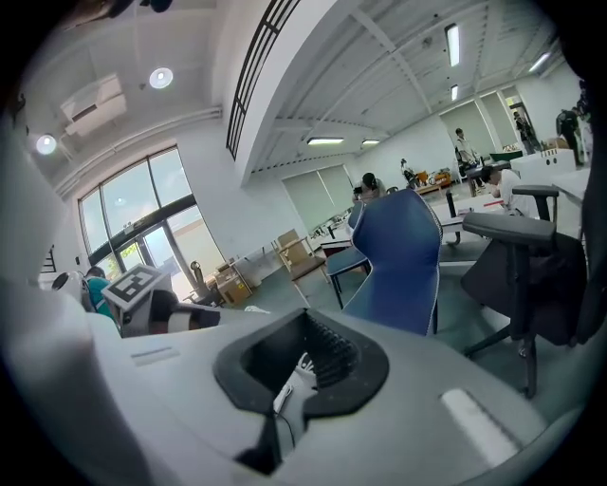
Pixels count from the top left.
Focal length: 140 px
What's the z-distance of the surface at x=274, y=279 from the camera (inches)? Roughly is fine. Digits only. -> 115
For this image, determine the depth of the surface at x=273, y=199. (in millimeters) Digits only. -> 3852
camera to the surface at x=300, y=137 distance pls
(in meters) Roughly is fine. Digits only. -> 2.85
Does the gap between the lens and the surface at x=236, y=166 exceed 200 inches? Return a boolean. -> False
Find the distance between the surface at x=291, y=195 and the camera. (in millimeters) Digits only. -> 4170
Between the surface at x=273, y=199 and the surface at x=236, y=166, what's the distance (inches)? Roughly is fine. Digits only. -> 51
